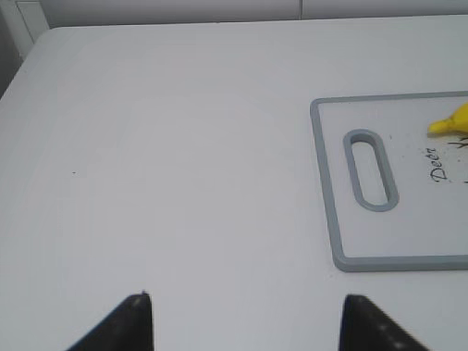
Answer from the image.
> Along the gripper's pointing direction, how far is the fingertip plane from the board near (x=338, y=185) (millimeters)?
About 319 millimeters.
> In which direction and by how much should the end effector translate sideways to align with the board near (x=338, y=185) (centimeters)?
From here, 9.4 centimeters right.
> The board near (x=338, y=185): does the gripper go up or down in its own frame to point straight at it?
The gripper should go down.
